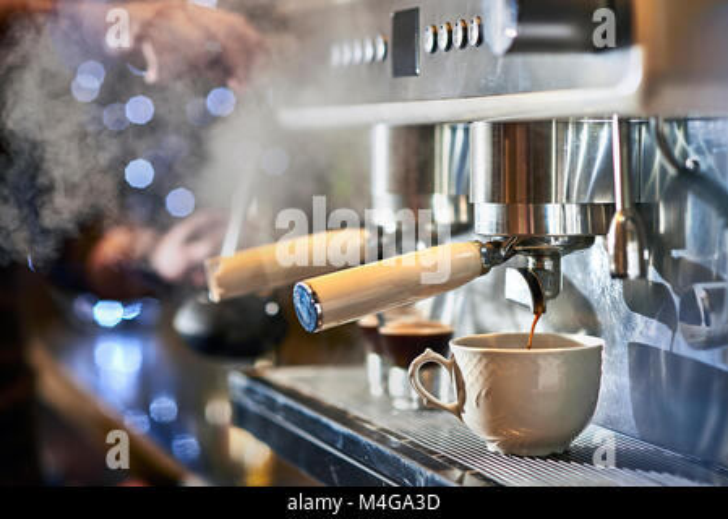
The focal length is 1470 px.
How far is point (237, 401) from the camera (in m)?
1.069
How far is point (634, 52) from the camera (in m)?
0.702
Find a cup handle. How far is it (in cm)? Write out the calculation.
Location: (428, 394)
Endpoints: (420, 356), (458, 417)
Apparent size = sqrt((458 - 420)^2 + (417 - 356)^2) = 72 px
Actual size: about 4.1 cm
Depth = focal length * actual size / apparent size = 1470 * 4.1 / 72 = 83.7 cm
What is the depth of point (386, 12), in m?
0.884
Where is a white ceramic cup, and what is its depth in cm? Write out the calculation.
Location: (521, 388)
Endpoints: (411, 381), (597, 393)
Apparent size = sqrt((597 - 411)^2 + (393 - 381)^2) = 186 px
Actual size: about 10.3 cm
Depth = focal length * actual size / apparent size = 1470 * 10.3 / 186 = 81.4 cm
